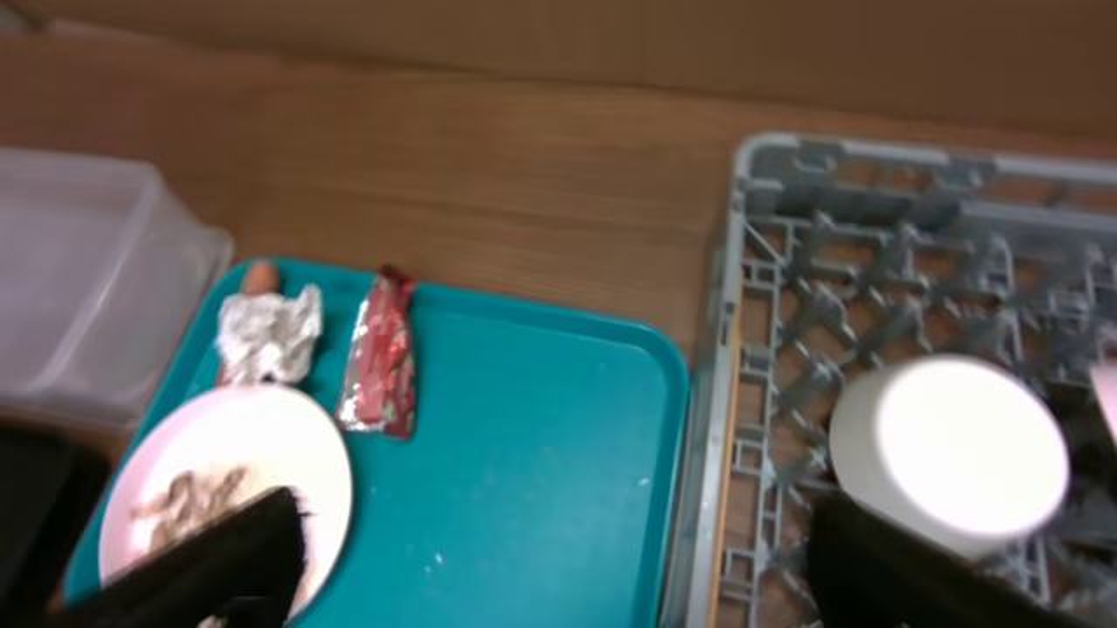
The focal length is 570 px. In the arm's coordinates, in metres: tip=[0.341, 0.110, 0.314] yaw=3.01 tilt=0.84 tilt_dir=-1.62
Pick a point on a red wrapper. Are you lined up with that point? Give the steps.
Red wrapper: pixel (377, 395)
Where the gripper would land if lowered vertically: (596, 549)
Gap right in the image ≈ -0.155 m
Gap up in the image ≈ 0.103 m
Image right, in the arm's axes = (cos(yaw), sin(yaw)) = (cos(3.01), sin(3.01)) = (-0.991, 0.131)
Image up, in the arm's axes = (-sin(yaw), cos(yaw)) = (-0.131, -0.991)
Move = gap right × image right + gap up × image up = -0.155 × (-0.991, 0.131) + 0.103 × (-0.131, -0.991) = (0.140, -0.122) m
Target = tip + move = (0.341, 0.110) + (0.140, -0.122) = (0.481, -0.012) m
Distance to move = √(0.140² + (-0.122)²) = 0.186 m
Lined up (within 0.02 m)? 0.186 ≥ 0.02, so no
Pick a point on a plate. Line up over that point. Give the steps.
Plate: pixel (262, 428)
Where the gripper would land if lowered vertically: (596, 549)
Gap right in the image ≈ -0.251 m
Gap up in the image ≈ 0.084 m
Image right, in the arm's axes = (cos(yaw), sin(yaw)) = (cos(3.01), sin(3.01)) = (-0.991, 0.131)
Image up, in the arm's axes = (-sin(yaw), cos(yaw)) = (-0.131, -0.991)
Move = gap right × image right + gap up × image up = -0.251 × (-0.991, 0.131) + 0.084 × (-0.131, -0.991) = (0.238, -0.116) m
Target = tip + move = (0.341, 0.110) + (0.238, -0.116) = (0.579, -0.006) m
Distance to move = √(0.238² + (-0.116)²) = 0.265 m
Lined up to begin with (within 0.02 m)? 0.265 ≥ 0.02, so no
